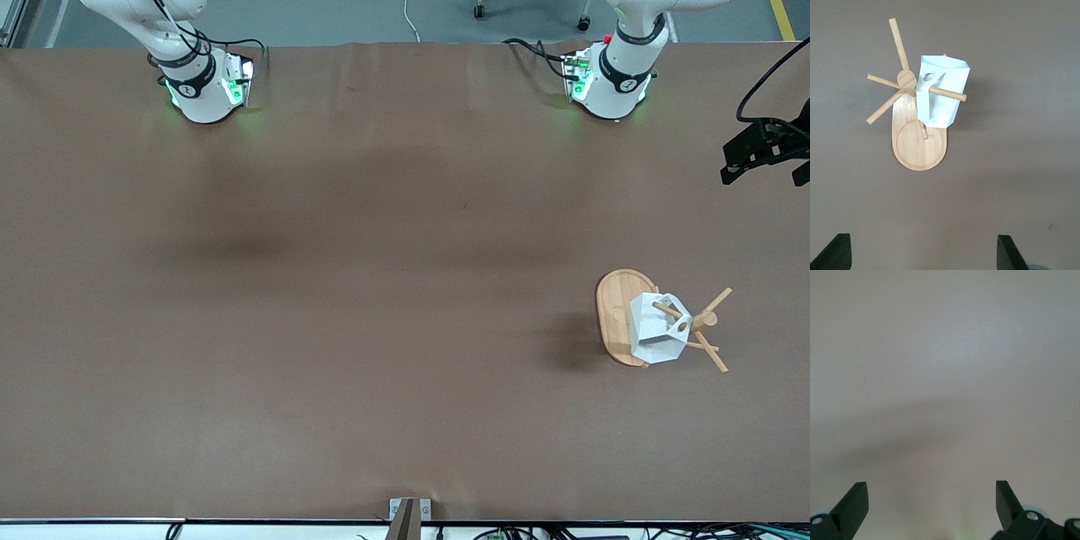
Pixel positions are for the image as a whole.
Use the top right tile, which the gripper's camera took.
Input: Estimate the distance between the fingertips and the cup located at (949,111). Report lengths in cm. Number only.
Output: 29.1
